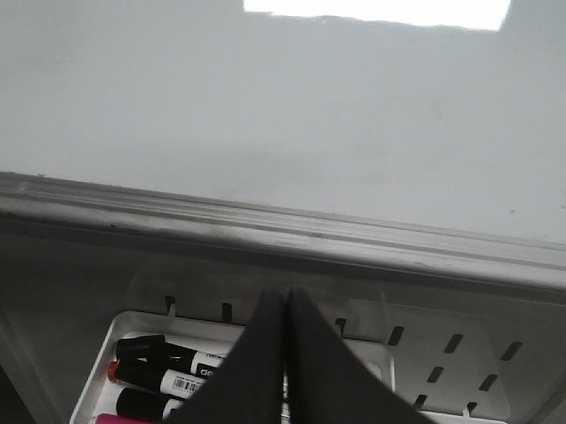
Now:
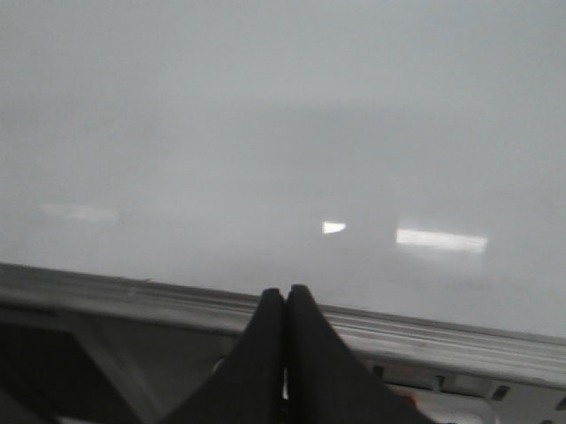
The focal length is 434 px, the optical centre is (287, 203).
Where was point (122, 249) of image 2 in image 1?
[14, 144]
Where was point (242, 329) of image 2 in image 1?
[142, 224]
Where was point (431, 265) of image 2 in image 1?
[329, 162]
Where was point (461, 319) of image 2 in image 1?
[354, 212]
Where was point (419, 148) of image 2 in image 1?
[323, 53]
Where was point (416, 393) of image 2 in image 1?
hidden
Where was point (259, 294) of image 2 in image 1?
[163, 192]
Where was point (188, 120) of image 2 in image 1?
[97, 13]
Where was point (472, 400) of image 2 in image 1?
[371, 346]
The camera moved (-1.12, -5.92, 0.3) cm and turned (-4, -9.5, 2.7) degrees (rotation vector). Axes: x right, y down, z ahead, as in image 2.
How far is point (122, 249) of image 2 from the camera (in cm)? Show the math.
Match in image 1: (14, 144)
Lens distortion: small
With the camera's turn undone = (14, 144) rotated by (4, 9.5, -2.7) degrees = (101, 129)
Disparity in y = 129 - 249 = -120 px
Pixels from centre = 129 - 203 = -74 px
Depth = (focal length × move down - pixels from centre × move ahead) / disparity = (434 × (-5.92) - (-74) × 0.3) / (-120) = (-2569.28 - (-22.2)) / (-120) = -2547.08 / (-120) = 21.2 cm
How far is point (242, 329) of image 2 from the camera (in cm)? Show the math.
Match in image 1: (142, 224)
Lens distortion: small
With the camera's turn undone = (142, 224) rotated by (4, 9.5, -2.7) degrees = (219, 198)
Disparity in y = 198 - 329 = -131 px
Pixels from centre = 198 - 203 = -5 px
Depth = (focal length × move down - pixels from centre × move ahead) / disparity = (434 × (-5.92) - (-5) × 0.3) / (-131) = (-2569.28 - (-1.5)) / (-131) = -2567.78 / (-131) = 19.6 cm
